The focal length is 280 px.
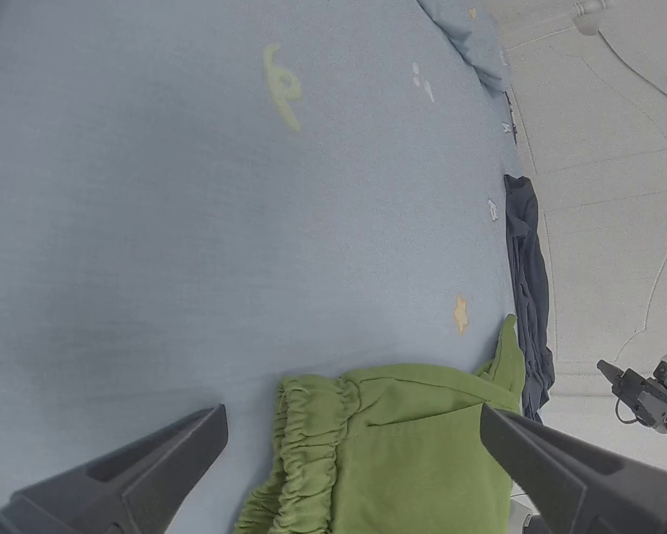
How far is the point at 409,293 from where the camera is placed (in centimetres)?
17.8

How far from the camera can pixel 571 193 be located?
2.230ft

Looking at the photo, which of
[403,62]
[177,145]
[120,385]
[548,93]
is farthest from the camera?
[548,93]

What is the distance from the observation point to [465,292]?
0.25m

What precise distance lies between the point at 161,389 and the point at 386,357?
117mm

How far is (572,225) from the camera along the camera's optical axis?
2.236 feet

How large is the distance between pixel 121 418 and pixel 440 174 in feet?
0.91

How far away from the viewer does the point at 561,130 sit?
687 mm

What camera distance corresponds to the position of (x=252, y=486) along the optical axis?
87 mm

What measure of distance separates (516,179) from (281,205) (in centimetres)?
55.2

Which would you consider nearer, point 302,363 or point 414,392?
point 302,363

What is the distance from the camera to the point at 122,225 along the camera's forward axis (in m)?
0.07

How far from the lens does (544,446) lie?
0.06 meters

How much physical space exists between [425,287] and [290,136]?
0.445ft

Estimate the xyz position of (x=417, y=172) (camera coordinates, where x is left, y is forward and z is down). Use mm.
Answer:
(-66, 210, -77)

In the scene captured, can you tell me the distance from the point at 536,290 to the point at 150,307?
0.61m

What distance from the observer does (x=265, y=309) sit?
0.344 ft

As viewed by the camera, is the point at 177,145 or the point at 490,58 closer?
the point at 177,145

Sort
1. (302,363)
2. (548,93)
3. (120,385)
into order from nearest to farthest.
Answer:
(120,385)
(302,363)
(548,93)

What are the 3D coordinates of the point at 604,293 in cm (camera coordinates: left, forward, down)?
(-81.1, 60.5, 7.2)

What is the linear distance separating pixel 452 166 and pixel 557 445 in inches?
10.92

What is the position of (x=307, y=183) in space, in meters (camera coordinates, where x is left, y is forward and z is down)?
(0.012, 0.128, -0.039)

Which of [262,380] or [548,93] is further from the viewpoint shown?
[548,93]
